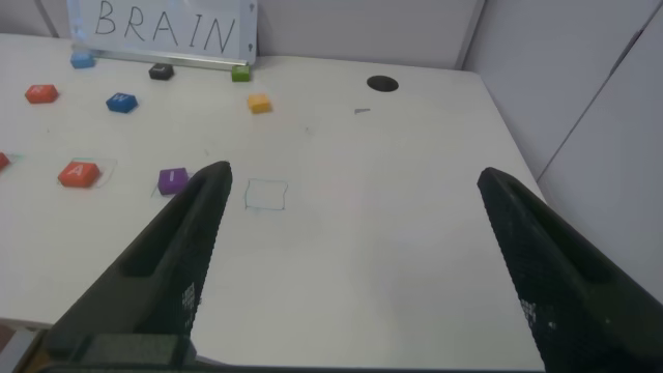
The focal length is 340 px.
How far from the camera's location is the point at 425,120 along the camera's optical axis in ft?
1.794

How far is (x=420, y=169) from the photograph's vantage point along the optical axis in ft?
1.525

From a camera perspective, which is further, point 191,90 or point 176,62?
point 176,62

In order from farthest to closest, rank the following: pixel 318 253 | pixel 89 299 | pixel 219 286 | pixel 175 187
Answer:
pixel 175 187 → pixel 318 253 → pixel 219 286 → pixel 89 299

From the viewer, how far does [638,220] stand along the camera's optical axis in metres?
0.342

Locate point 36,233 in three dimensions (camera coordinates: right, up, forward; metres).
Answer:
(-0.313, -0.046, 0.355)

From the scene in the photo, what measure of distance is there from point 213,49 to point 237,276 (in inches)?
18.01

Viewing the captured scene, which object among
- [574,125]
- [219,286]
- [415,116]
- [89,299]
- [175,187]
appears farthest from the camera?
[415,116]

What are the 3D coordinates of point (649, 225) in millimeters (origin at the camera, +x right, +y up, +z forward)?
(319, -35, 332)

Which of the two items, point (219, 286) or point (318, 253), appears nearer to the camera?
point (219, 286)

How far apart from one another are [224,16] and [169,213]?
60.9 cm

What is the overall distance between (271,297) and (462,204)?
0.258m

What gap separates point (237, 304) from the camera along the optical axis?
0.317 metres

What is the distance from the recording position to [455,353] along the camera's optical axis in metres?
0.296

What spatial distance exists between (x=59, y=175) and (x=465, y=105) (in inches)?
23.84

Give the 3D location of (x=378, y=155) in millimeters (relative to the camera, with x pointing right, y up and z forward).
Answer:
(70, 49, 479)

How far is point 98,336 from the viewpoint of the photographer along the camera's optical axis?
0.063 metres

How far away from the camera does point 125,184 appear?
16.20 inches

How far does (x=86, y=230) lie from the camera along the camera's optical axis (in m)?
0.362

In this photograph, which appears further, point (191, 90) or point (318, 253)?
point (191, 90)

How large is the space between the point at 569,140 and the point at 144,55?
0.706 meters

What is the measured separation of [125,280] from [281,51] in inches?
26.33

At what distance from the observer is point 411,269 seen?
353 mm
